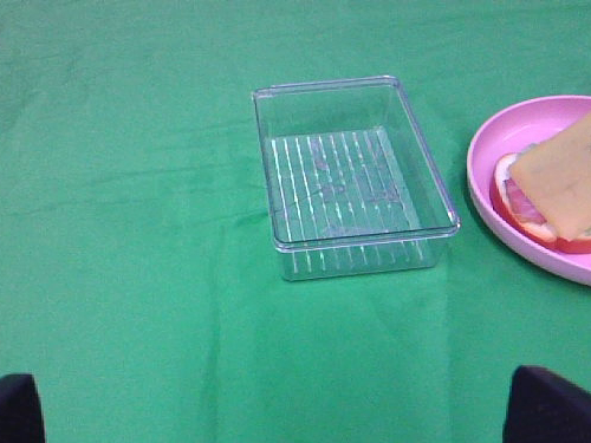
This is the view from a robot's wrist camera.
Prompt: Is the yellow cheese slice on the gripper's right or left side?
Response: Right

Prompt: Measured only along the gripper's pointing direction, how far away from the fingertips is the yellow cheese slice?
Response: About 0.330 m

